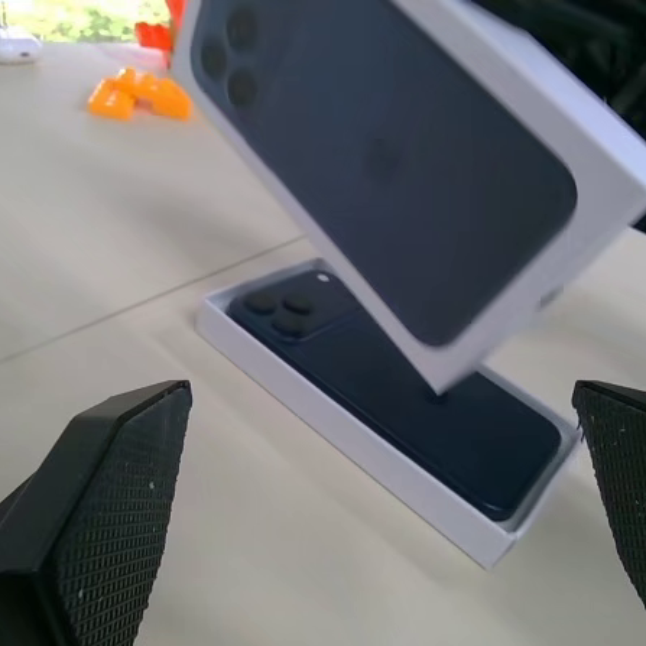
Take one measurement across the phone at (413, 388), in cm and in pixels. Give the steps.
Actual span ≈ 15.7 cm
Edges: (274, 284), (535, 480)
Apparent span = √((535 − 274)² + (480 − 284)²) = 326 px
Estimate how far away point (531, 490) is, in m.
0.237
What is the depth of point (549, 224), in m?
0.131
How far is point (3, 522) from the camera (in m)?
0.061
